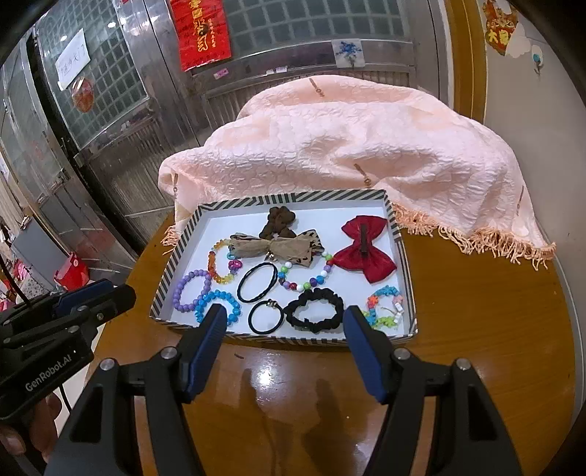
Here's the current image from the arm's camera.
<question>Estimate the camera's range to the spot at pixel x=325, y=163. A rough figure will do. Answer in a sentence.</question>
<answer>I'd estimate 0.36 meters.</answer>
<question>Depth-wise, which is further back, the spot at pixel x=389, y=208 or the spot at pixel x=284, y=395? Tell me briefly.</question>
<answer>The spot at pixel x=389, y=208, I'd say.</answer>
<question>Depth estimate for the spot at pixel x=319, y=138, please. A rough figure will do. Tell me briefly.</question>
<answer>0.35 meters or so.</answer>
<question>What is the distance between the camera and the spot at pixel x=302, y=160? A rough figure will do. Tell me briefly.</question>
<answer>About 0.35 meters.</answer>
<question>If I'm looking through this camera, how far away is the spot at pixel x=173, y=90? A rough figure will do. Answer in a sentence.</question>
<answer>The camera is 0.53 meters from the spot at pixel x=173, y=90.</answer>
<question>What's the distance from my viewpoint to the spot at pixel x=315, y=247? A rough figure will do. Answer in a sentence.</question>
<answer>The depth is 0.30 meters.</answer>
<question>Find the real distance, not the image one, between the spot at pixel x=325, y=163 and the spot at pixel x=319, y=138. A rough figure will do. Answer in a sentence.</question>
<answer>That's roughly 0.04 meters.</answer>
